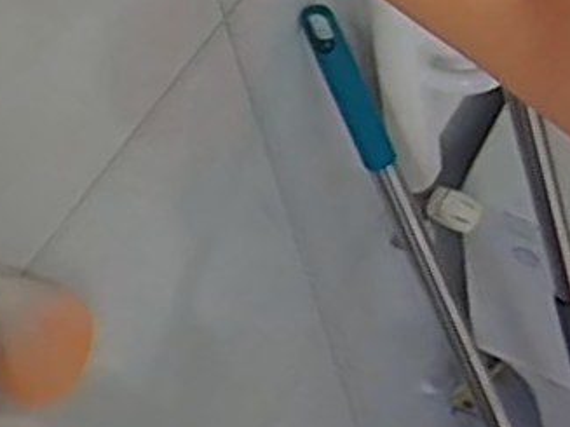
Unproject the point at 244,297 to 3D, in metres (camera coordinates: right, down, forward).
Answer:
(-0.056, 0.121, 1.636)

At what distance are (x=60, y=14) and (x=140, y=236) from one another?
1.08m

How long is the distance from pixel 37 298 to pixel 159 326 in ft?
3.48

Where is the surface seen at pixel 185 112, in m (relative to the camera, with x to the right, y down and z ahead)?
(-0.136, -0.141, 1.541)

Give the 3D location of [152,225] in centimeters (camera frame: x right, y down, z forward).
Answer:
(-18.9, 1.6, 162.9)

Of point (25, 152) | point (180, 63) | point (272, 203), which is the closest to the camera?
point (25, 152)

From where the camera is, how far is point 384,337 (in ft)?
5.27

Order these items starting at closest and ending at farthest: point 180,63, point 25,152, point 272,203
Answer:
point 25,152
point 180,63
point 272,203

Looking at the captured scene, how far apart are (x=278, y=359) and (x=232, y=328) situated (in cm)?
8.1

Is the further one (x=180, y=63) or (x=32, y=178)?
(x=180, y=63)

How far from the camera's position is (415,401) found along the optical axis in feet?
5.34

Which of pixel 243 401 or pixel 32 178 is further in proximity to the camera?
pixel 243 401

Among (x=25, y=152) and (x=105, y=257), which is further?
(x=105, y=257)

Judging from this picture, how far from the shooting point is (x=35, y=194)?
23.34 inches

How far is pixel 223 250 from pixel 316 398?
0.826 ft

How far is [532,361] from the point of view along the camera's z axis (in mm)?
1389

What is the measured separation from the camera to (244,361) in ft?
5.42

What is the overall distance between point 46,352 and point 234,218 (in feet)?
3.22

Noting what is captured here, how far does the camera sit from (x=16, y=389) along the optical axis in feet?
2.06

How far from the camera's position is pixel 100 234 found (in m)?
1.63

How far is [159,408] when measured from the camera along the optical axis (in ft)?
5.54

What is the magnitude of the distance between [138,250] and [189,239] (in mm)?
75

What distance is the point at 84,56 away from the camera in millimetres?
587
